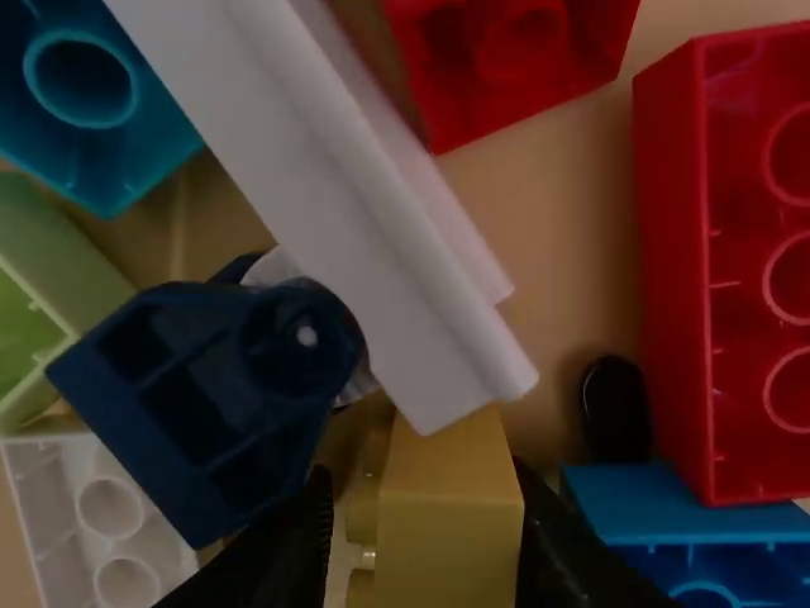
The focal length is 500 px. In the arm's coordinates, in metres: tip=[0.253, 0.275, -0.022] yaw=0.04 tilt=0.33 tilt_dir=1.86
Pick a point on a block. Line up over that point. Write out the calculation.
Block: at (722, 129)
Where the gripper would land: (418, 488)
Offset right in the image ≈ 0.044 m
Offset up in the image ≈ 0.062 m
Image right, in the arm's axes = (cos(yaw), sin(yaw)) = (cos(0.04), sin(0.04)) = (0.999, 0.040)
Image up, in the arm's axes = (-sin(yaw), cos(yaw)) = (-0.040, 0.999)
Move = offset right × image right + offset up × image up = 0.044 × (0.999, 0.040) + 0.062 × (-0.040, 0.999) = (0.041, 0.064) m
New position = tip + move = (0.253, 0.275) + (0.041, 0.064) = (0.294, 0.339) m
Length of the move = √(0.041² + 0.064²) = 0.076 m
Lined up to begin with (within 0.02 m)? 0.076 ≥ 0.02, so no
